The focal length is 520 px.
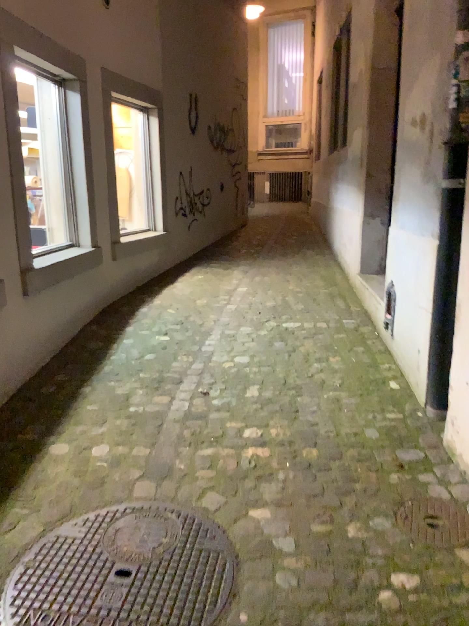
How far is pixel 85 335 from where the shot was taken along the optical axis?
142 inches

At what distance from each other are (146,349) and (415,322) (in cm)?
164

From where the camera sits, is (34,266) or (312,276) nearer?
(34,266)

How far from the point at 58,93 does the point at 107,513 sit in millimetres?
3054

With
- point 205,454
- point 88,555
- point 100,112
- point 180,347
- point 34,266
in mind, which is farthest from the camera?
point 100,112

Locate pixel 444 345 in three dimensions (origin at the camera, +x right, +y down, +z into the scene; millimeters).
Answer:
(950, 174, 2344)

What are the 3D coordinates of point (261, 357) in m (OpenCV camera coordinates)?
(0.17, 0.31, 3.20)

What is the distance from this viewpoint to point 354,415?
8.15 ft

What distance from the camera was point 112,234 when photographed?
4.14m

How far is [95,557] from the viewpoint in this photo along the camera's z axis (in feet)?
5.51

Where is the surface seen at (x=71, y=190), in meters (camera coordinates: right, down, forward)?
(-1.22, -0.87, 3.91)

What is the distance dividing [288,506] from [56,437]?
3.63 feet

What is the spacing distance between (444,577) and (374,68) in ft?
12.2

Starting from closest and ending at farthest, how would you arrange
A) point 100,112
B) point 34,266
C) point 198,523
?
point 198,523, point 34,266, point 100,112

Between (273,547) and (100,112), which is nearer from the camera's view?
(273,547)

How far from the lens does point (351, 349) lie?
10.7 feet

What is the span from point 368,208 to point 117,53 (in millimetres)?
2365

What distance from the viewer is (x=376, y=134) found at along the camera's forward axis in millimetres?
4230

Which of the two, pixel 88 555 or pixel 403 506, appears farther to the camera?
pixel 403 506

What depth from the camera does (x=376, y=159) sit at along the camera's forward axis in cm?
426

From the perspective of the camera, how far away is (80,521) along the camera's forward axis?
185 cm

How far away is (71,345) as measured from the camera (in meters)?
3.43

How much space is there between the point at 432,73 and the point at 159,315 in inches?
96.0
